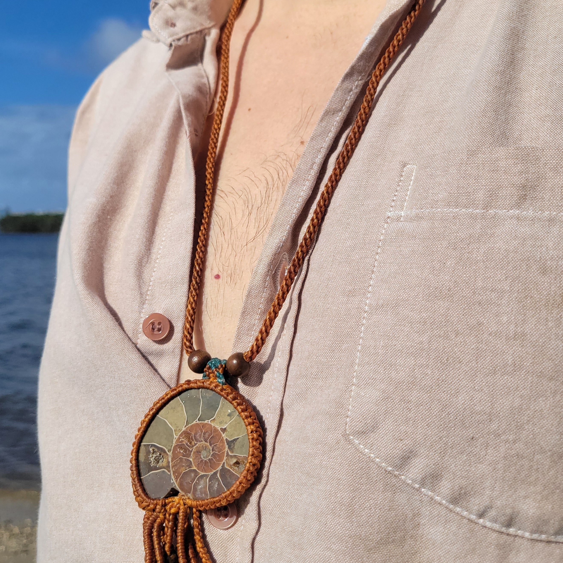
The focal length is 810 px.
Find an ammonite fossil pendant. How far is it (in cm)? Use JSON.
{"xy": [191, 479], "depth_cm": 32.3}
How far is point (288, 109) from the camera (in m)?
0.412
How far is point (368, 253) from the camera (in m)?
0.313
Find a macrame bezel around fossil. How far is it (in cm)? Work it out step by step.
Position in the image: (251, 451)
Opposite edges: (135, 499), (250, 408)
Apparent size = sqrt((250 - 135)**2 + (499 - 408)**2) = 147 px
Actual size ~ 5.8 cm
Depth = focal length * actual size / apparent size = 810 * 5.8 / 147 = 32.0 cm
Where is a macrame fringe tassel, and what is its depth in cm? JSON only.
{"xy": [177, 554], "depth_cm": 31.1}
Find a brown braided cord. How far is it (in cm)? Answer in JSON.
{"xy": [364, 113], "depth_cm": 34.8}
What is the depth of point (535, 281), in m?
0.279
